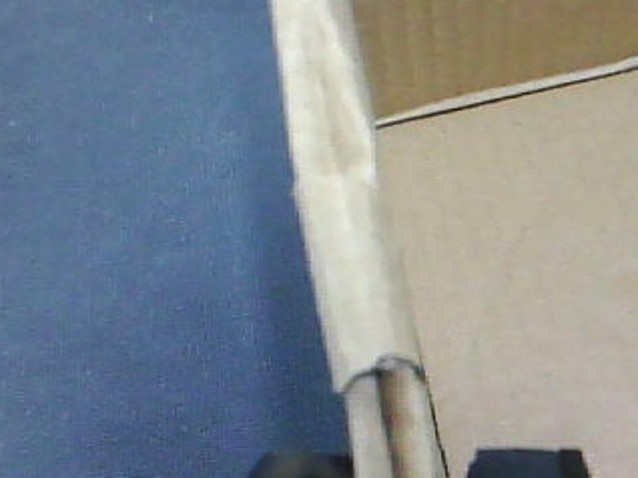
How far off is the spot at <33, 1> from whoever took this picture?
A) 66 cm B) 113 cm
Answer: A
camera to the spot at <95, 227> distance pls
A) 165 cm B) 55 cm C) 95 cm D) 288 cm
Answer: B
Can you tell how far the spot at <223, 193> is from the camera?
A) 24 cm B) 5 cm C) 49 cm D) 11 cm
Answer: C
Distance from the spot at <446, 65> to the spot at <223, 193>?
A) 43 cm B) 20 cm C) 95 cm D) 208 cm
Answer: B
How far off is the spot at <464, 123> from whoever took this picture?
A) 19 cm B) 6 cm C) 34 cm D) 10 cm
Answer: C
